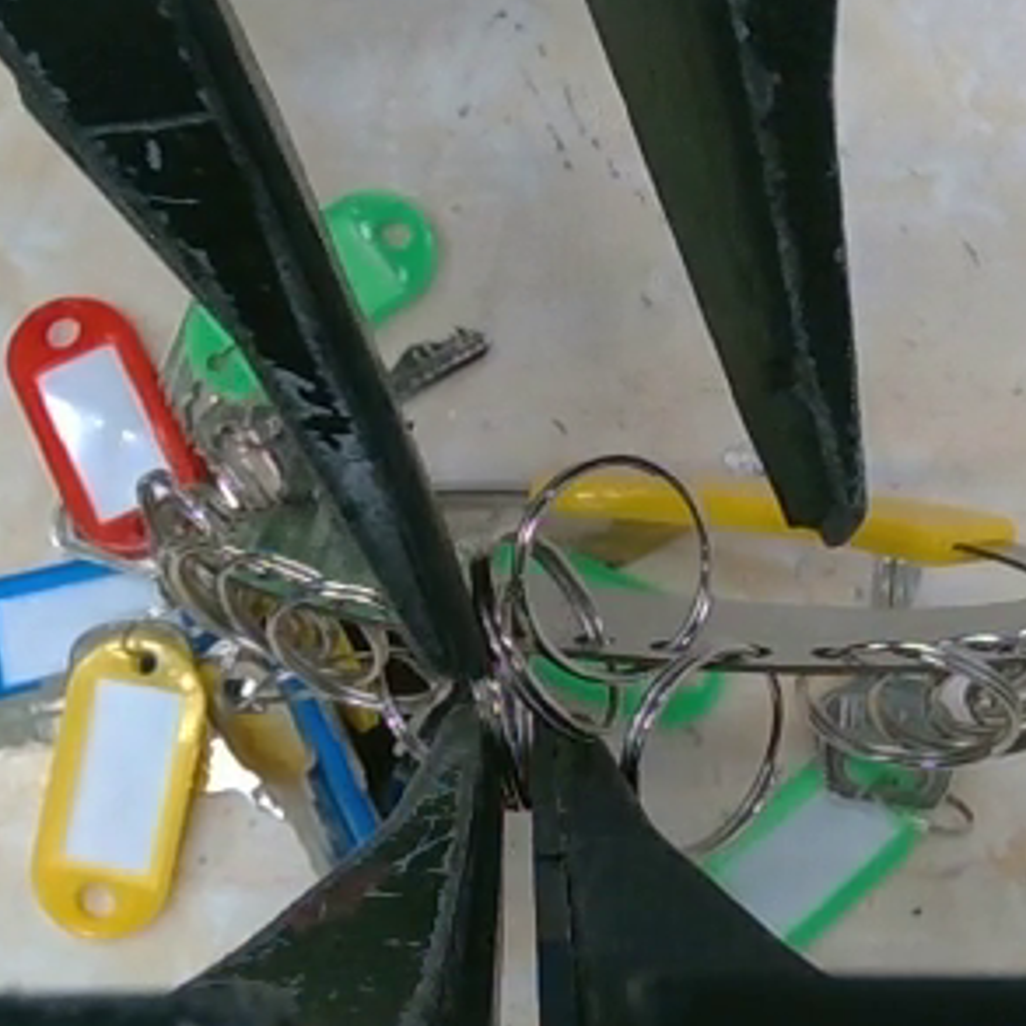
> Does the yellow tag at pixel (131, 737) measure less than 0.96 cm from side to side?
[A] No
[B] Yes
A
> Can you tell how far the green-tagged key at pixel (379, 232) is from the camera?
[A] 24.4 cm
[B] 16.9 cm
A
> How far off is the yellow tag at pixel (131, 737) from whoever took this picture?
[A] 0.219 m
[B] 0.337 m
A
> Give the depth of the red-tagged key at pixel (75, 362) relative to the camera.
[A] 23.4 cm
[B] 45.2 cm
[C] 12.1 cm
A
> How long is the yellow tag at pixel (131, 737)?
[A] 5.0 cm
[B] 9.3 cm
A
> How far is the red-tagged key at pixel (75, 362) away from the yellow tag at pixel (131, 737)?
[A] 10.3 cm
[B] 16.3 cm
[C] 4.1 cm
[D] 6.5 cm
D
